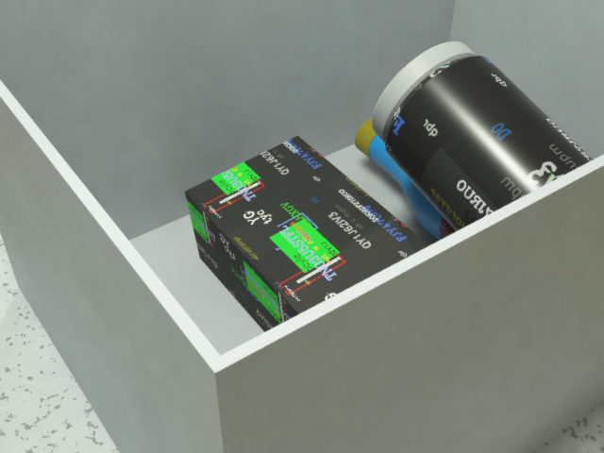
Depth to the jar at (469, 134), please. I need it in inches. 17.7 inches, roughly.
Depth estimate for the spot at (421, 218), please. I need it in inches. Estimated at 22.7 inches.
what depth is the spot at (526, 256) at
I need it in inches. Approximately 12.4 inches.
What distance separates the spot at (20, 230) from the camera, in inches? Its depth is about 17.7 inches.
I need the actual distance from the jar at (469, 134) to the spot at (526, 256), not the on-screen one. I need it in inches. About 5.9 inches, straight-line.
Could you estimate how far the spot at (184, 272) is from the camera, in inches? I'd say 22.4 inches.
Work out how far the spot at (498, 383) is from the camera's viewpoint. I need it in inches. I'd estimate 14.7 inches.
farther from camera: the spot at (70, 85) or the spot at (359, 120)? The spot at (359, 120) is more distant.
